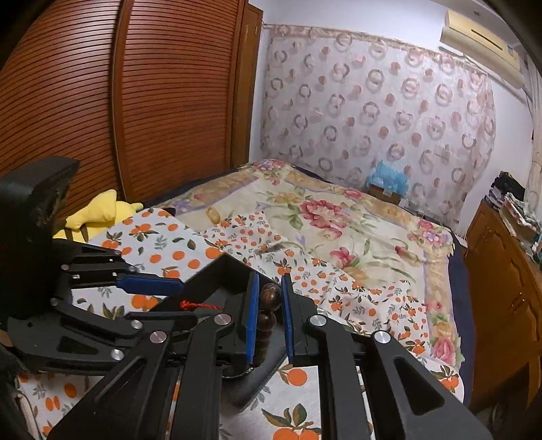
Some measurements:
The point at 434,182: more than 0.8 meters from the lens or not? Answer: Yes
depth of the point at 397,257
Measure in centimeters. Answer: 77.8 centimeters
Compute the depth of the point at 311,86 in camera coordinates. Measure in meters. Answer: 1.615 meters
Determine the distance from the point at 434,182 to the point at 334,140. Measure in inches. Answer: 40.2 inches
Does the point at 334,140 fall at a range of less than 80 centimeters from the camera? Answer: No
